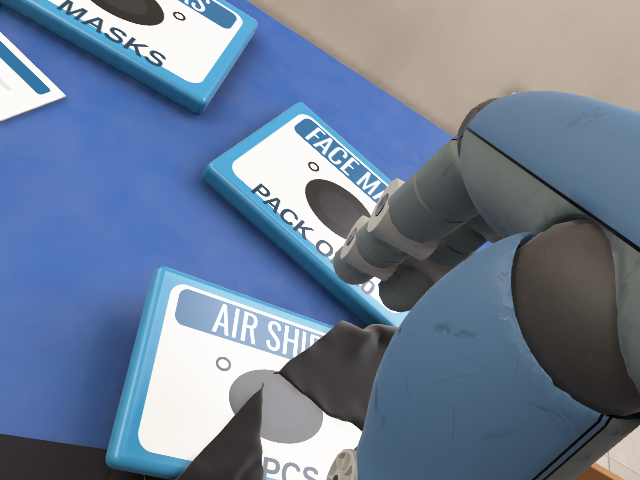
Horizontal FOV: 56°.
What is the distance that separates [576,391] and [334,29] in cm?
206.3

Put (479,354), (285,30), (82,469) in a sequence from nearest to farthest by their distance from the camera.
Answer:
(479,354) → (82,469) → (285,30)

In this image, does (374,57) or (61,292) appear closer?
(61,292)

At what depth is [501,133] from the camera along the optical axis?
0.528 ft

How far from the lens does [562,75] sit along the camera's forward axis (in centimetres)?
193.1

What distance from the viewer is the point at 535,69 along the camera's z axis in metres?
1.941

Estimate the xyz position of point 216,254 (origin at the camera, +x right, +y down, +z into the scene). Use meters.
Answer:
(-0.084, 0.012, 0.484)

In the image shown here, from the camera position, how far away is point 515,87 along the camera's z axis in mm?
2000

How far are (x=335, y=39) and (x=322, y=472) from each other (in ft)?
6.113

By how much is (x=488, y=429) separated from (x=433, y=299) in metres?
0.028

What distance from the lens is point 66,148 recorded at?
47.3 centimetres

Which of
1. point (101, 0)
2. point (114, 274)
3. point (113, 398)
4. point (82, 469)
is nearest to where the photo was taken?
point (82, 469)

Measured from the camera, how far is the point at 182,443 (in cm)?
35.3

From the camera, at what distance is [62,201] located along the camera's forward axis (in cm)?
44.5

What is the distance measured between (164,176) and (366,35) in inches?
65.60

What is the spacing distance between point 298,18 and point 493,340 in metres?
2.081

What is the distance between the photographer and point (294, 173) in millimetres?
548

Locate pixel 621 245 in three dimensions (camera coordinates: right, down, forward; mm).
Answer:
(52, 1, 103)

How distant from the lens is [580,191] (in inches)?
4.68

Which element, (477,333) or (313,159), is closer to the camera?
(477,333)

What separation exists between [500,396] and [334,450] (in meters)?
0.317

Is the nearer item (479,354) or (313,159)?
(479,354)

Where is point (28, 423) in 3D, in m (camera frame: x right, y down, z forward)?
(-0.171, 0.108, 0.352)
